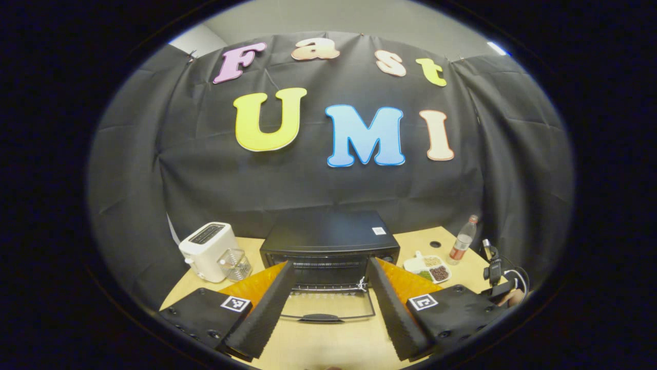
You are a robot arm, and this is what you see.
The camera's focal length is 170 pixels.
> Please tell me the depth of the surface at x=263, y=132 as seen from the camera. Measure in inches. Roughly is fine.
26in
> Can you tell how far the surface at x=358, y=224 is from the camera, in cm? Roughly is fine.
48cm
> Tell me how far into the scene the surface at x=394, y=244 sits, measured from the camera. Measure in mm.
359mm
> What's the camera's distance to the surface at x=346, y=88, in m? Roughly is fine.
0.62m
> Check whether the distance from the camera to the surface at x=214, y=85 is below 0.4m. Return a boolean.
False
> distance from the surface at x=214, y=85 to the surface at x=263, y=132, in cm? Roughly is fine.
48cm
